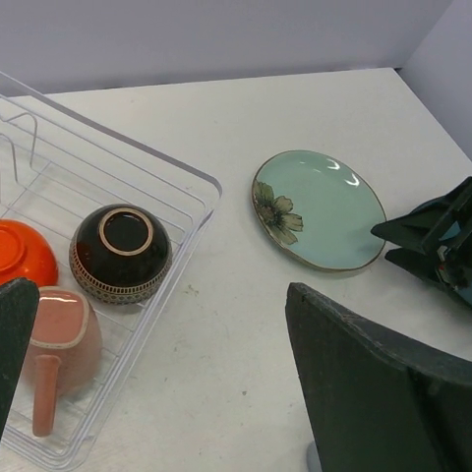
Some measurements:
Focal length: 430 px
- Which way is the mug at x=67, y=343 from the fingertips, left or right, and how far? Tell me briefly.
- Maybe 7.5 cm left.
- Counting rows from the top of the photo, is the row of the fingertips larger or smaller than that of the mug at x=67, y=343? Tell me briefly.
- The row number is smaller for the fingertips.
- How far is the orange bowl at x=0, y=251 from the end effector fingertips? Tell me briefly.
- My estimate: 28.7 cm.
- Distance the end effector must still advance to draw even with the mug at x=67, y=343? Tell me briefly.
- 6.0 cm along the approach axis.
